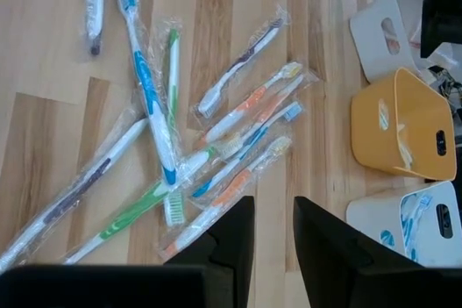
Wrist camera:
Comparing the white bin at x=374, y=218 with the white toothbrush at x=209, y=104, the fingertips are nearer to the white toothbrush.
